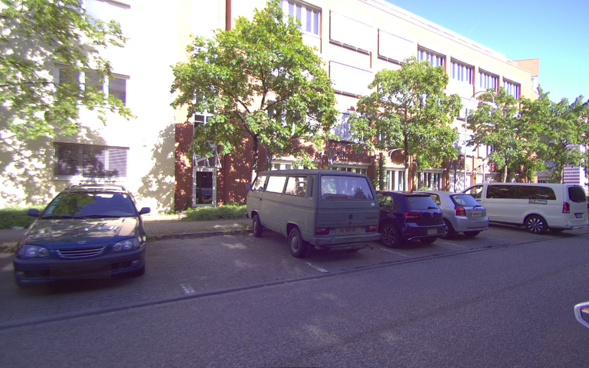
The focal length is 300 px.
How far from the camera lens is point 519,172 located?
115 feet

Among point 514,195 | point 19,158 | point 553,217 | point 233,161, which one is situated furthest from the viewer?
point 233,161

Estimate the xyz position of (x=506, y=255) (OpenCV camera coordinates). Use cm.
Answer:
(498, 158, 719)

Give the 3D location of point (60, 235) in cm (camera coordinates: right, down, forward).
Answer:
(-339, 68, 433)

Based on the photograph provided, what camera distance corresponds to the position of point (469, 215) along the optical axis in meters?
9.38

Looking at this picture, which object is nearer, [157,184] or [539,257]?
[539,257]

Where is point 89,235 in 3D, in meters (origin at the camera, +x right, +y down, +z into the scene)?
(-3.01, 0.69, 4.39)

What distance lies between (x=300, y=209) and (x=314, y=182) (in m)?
0.63

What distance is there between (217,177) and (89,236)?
13632 millimetres

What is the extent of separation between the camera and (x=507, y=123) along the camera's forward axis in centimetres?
2192

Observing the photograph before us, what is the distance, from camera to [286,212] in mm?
6922

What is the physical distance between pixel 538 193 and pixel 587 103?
25697 millimetres

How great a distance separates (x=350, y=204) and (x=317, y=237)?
1040 millimetres

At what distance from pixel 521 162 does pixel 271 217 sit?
3688cm

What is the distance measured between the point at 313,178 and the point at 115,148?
1537 cm

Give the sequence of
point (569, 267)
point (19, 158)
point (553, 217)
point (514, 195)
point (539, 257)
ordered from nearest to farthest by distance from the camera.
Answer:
point (569, 267), point (539, 257), point (553, 217), point (514, 195), point (19, 158)

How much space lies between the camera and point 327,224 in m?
6.17

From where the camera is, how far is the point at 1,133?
12502mm

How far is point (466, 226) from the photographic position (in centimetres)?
921

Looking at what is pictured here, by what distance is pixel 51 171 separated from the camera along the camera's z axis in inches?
529

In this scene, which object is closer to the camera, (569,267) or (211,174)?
(569,267)

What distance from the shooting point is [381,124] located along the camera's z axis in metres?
17.6

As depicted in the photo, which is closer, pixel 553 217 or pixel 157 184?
pixel 553 217
